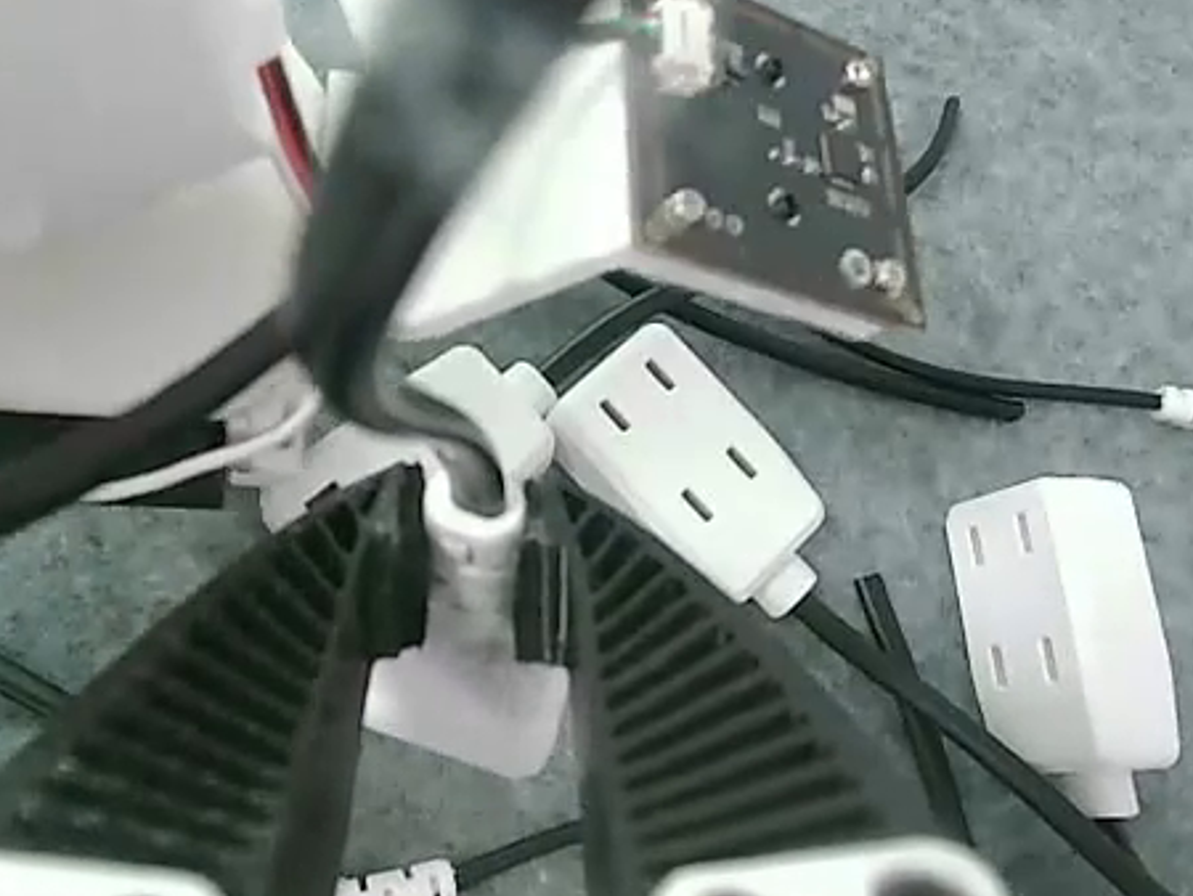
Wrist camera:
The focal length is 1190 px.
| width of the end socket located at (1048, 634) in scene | 3.4 cm |
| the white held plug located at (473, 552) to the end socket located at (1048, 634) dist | 13.4 cm |
